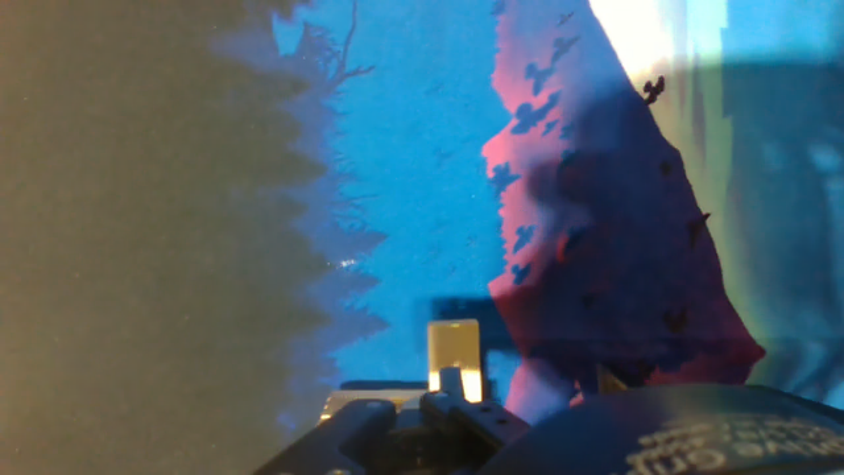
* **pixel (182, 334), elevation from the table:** 0 cm.
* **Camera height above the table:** 33 cm.
